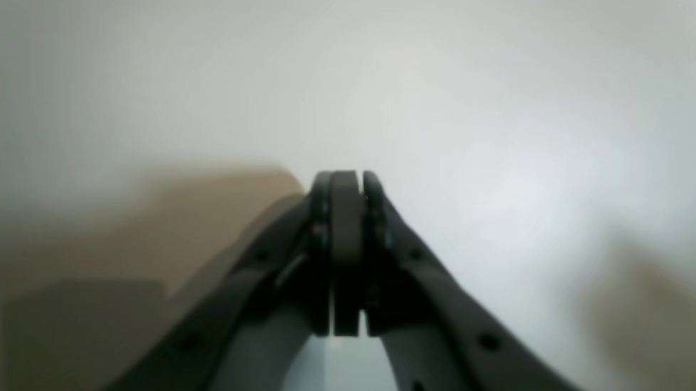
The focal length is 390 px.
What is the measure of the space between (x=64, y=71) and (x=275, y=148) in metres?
0.069

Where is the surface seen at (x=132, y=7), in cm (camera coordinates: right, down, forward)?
(-6.8, -5.9, 12.3)

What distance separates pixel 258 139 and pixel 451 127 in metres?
0.067

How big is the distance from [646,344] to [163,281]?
183 mm

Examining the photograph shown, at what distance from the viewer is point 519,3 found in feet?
0.466

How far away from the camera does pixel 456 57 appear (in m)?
0.138

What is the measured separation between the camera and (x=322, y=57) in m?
0.131

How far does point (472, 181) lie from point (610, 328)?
81 mm

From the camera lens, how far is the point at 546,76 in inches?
5.66

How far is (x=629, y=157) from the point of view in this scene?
149mm

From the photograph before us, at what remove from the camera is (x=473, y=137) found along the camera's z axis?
13.9 cm

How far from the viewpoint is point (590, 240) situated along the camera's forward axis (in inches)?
5.76

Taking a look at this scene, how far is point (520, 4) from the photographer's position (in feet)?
0.466

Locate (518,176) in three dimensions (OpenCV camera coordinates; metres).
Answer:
(0.062, -0.007, 0.142)

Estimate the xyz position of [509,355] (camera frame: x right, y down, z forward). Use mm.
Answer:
(26, 25, 60)

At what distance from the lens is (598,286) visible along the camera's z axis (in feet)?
0.481

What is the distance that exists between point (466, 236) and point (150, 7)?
130mm

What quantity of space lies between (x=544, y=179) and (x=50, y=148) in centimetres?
16.7
